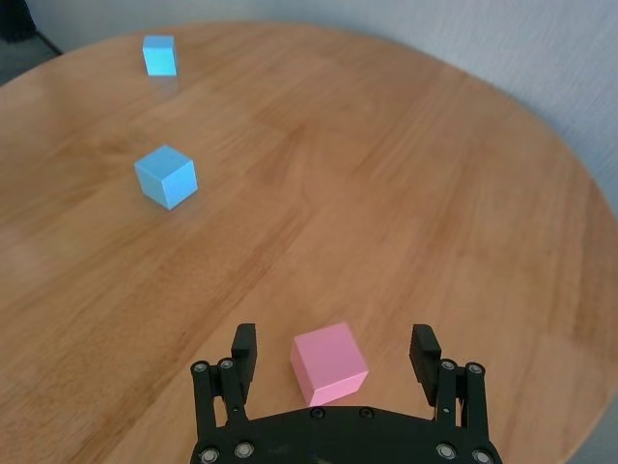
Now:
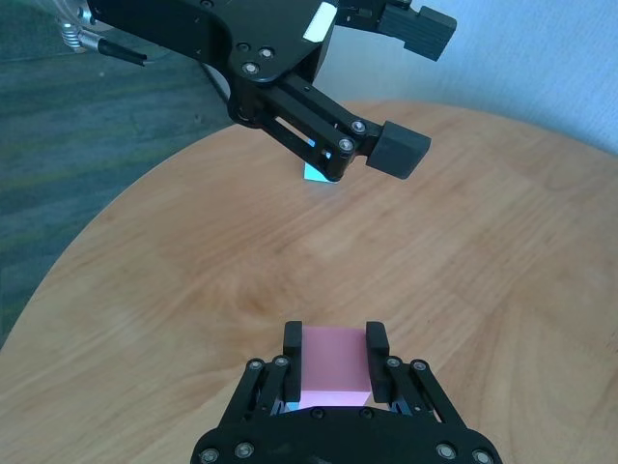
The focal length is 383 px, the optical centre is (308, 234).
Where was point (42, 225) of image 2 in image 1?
out of view
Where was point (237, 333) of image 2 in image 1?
[101, 165]
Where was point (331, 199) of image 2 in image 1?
[171, 85]
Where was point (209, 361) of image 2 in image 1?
[81, 182]
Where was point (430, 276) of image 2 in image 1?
[249, 119]
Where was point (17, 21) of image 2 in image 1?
out of view
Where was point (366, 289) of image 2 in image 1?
[201, 131]
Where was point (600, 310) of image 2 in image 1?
[367, 122]
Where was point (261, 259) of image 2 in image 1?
[117, 124]
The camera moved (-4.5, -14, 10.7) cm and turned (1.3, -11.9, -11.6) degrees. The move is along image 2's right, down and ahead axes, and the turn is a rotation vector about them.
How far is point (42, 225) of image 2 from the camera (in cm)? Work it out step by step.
In image 1: out of view, so can't triangulate
Estimated depth ≈ 123.5 cm
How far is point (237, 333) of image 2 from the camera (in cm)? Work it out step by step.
In image 1: (101, 165)
Lens distortion: small
Without the rotation = (101, 165) rotated by (-1.3, 11.9, 11.6) degrees = (210, 150)
Shift in y = 150 − 333 = -183 px
Pixels from centre = 150 − 234 = -84 px
Depth = (focal length × move down − pixels from centre × move ahead) / shift = (383 × (-14) − (-84) × 10.7) / (-183) = (-5362 − (-898.8)) / (-183) = -4463.2 / (-183) = 24.4 cm
